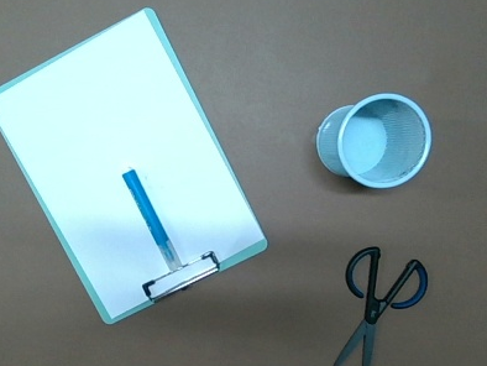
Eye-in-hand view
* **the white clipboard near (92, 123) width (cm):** 22.1
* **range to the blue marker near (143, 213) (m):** 0.555
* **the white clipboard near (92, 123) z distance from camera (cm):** 55.4
